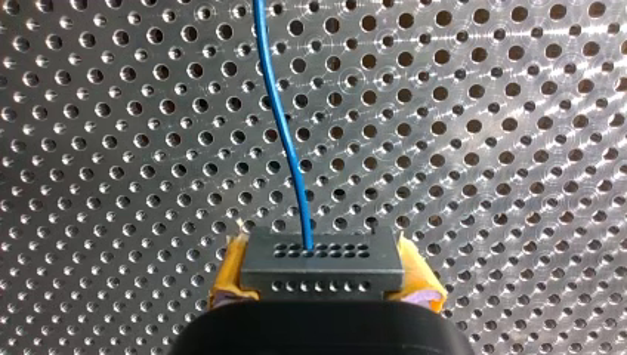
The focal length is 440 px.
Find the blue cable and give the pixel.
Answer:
(286, 133)

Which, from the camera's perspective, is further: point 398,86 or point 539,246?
point 539,246

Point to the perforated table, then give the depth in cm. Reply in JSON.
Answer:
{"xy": [111, 148], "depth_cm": 27.9}

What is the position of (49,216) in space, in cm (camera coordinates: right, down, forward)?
(-17.7, 1.8, 29.8)

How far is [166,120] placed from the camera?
0.886 ft

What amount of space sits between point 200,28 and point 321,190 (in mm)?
117

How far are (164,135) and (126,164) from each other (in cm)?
3.3

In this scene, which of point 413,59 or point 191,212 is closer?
point 413,59

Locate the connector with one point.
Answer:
(321,268)

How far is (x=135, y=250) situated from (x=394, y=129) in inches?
7.48

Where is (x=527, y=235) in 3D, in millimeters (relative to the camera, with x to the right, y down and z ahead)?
(135, 29, 284)

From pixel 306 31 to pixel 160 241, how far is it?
16.6 cm

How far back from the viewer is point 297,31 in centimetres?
25.2

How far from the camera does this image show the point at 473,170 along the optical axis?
0.889ft

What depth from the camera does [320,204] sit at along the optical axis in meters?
0.284

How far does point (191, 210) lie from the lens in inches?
11.44

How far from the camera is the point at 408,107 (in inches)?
10.23

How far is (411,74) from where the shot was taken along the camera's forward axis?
0.253 metres

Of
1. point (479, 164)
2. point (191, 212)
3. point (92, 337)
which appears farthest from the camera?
point (92, 337)

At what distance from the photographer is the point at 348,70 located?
0.254 metres
